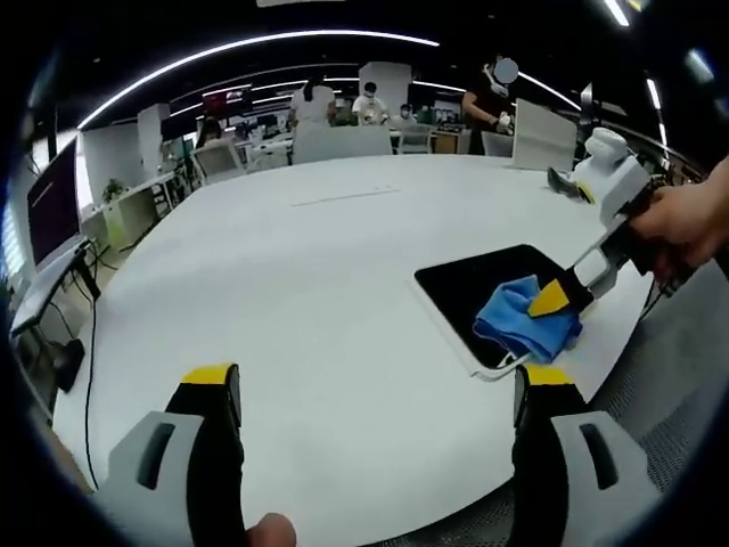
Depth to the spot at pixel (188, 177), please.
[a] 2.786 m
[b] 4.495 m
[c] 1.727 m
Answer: [a]
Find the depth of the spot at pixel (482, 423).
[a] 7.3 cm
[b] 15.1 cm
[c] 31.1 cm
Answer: [b]
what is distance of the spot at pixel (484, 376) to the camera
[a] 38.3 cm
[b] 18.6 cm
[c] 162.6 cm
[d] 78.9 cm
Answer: [b]
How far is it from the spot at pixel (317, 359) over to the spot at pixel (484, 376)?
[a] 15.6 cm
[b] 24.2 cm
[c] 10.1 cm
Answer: [a]
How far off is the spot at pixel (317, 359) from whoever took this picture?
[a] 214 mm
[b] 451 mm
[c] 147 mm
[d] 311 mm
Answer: [a]
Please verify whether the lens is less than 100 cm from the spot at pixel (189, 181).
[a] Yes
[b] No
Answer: [b]
